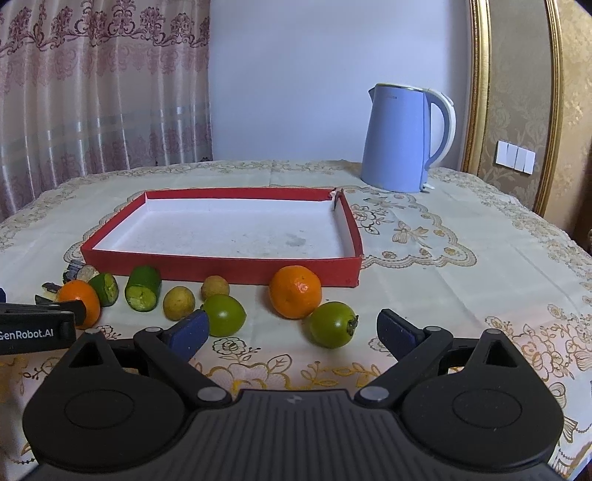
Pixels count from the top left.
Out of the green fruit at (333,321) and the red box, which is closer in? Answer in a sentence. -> Between the red box and the green fruit at (333,321), the nearer to the camera turns out to be the green fruit.
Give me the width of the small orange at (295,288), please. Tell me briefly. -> The small orange at (295,288) is approximately 4.2 centimetres in width.
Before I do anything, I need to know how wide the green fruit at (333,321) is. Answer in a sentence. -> A grasp on the green fruit at (333,321) requires a jaw opening of about 3.5 centimetres.
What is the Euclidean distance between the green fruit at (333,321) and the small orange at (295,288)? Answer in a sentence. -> The green fruit at (333,321) and the small orange at (295,288) are 4.2 centimetres apart.
